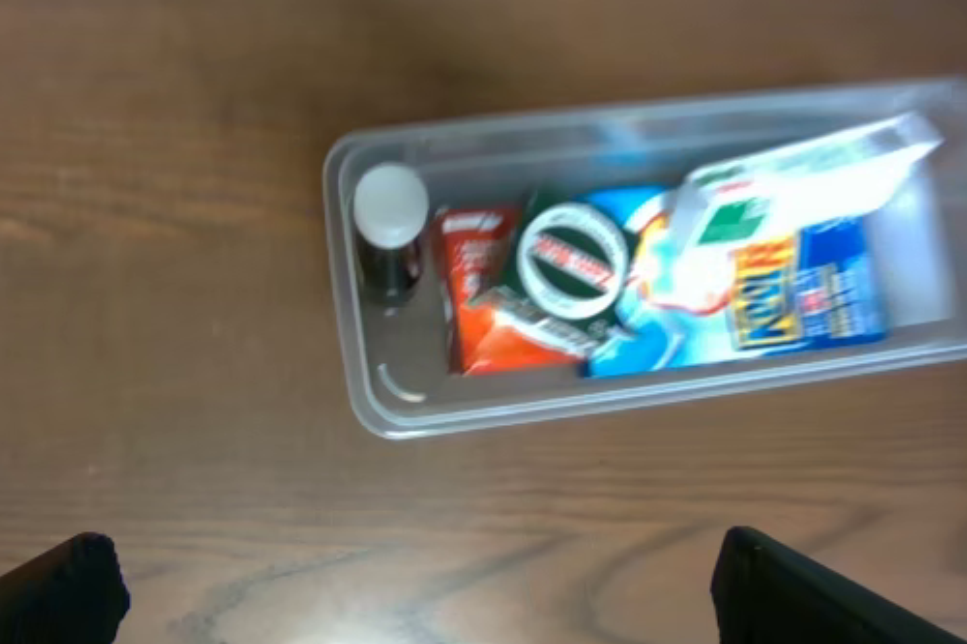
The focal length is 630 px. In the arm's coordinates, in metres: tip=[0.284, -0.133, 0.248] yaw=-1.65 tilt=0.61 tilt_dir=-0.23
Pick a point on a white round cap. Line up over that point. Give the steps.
White round cap: pixel (391, 194)
Spot straight below the gripper: (352, 469)
Gap right in the picture ≈ 0.010 m
Gap up in the picture ≈ 0.112 m
Picture right, in the arm's axes = (cos(yaw), sin(yaw)) = (cos(-1.65), sin(-1.65)) = (-0.079, -0.997)
Picture up, in the arm's axes = (-sin(yaw), cos(yaw)) = (0.997, -0.079)
Move = gap right * picture right + gap up * picture up = 0.010 * (-0.079, -0.997) + 0.112 * (0.997, -0.079) = (0.111, -0.019) m
New position = tip + move = (0.284, -0.133) + (0.111, -0.019) = (0.395, -0.152) m
Length of the move = sqrt(0.111^2 + (-0.019)^2) = 0.113 m
Already lined up (within 0.02 m)? 0.113 >= 0.02, so no
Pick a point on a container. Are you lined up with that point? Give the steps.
Container: pixel (942, 236)
Spot straight below the gripper: (352, 469)
Gap right in the picture ≈ 0.294 m
Gap up in the picture ≈ 0.121 m
Picture right, in the arm's axes = (cos(yaw), sin(yaw)) = (cos(-1.65), sin(-1.65)) = (-0.079, -0.997)
Picture up, in the arm's axes = (-sin(yaw), cos(yaw)) = (0.997, -0.079)
Move = gap right * picture right + gap up * picture up = 0.294 * (-0.079, -0.997) + 0.121 * (0.997, -0.079) = (0.097, -0.303) m
New position = tip + move = (0.284, -0.133) + (0.097, -0.303) = (0.381, -0.436) m
Length of the move = sqrt(0.097^2 + (-0.303)^2) = 0.318 m
Lined up (within 0.02 m)? 0.318 >= 0.02, so no
